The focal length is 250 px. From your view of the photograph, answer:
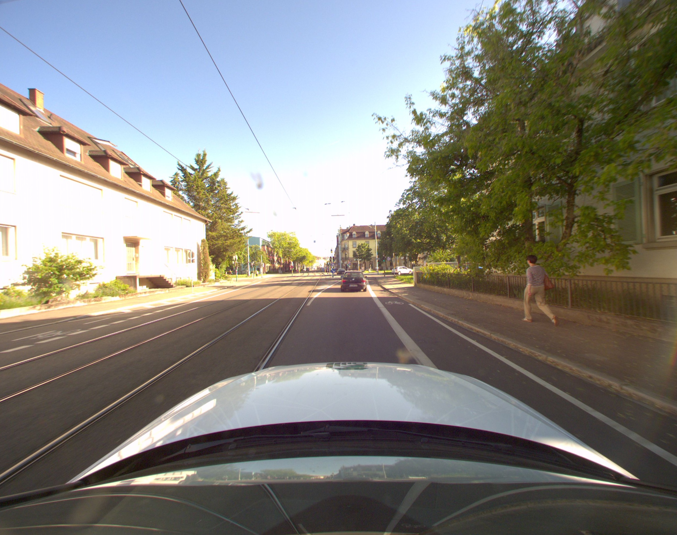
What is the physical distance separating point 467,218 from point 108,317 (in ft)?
45.3

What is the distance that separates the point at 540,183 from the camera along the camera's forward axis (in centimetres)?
547

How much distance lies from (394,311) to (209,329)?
576 cm

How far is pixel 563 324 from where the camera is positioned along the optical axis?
5940 mm

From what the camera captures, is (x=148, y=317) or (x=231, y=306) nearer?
(x=148, y=317)

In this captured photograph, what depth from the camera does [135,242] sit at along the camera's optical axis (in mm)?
19037

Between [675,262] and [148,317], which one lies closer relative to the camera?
[675,262]

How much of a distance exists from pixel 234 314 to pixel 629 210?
12.2 metres

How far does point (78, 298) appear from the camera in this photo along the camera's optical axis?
14.2 metres

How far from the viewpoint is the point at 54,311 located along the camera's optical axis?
36.9 ft

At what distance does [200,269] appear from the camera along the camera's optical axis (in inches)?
1100

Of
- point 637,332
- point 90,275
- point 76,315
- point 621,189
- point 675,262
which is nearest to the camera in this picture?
point 637,332

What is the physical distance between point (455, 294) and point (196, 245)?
1064 inches

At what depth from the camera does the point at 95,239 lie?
1629 centimetres

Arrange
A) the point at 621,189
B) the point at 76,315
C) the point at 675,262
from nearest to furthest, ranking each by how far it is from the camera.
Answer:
1. the point at 675,262
2. the point at 621,189
3. the point at 76,315

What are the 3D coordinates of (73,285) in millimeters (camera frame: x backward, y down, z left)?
(-13203, 985, 14062)

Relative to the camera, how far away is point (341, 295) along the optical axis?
571 inches

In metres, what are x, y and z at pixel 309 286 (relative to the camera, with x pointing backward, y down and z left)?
(-20.87, 1.70, 2.80)

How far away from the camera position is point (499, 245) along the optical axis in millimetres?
9370

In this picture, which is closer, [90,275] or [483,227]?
[483,227]

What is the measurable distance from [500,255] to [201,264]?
28.4 meters

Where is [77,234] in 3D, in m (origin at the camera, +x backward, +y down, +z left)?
(-14.63, -1.77, 15.35)

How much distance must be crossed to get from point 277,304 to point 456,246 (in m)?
8.72
